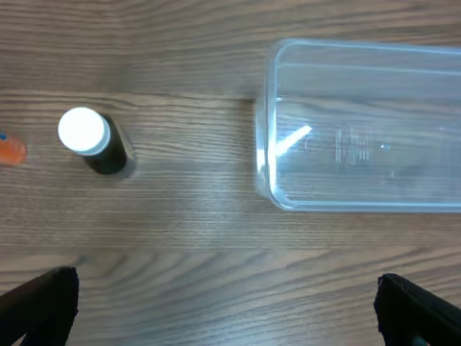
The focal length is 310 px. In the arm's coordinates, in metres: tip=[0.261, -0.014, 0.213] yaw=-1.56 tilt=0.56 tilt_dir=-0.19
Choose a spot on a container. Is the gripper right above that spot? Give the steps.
Container: pixel (394, 121)
Where the gripper would land: (196, 227)
Error right in the image ≈ 0.219 m
Error up in the image ≈ 0.119 m
Image right, in the arm's axes = (cos(yaw), sin(yaw)) = (cos(-1.56), sin(-1.56)) = (0.011, -1.000)
Image up, in the arm's axes = (-sin(yaw), cos(yaw)) = (1.000, 0.011)
Move = error right · image right + error up · image up = 0.219 · (0.011, -1.000) + 0.119 · (1.000, 0.011) = (0.121, -0.218) m
Goal = tip + move = (0.261, -0.014) + (0.121, -0.218) = (0.382, -0.232) m
Distance to move = √(0.121² + (-0.218)²) = 0.249 m
Lined up (within 0.02 m)? 0.249 ≥ 0.02, so no
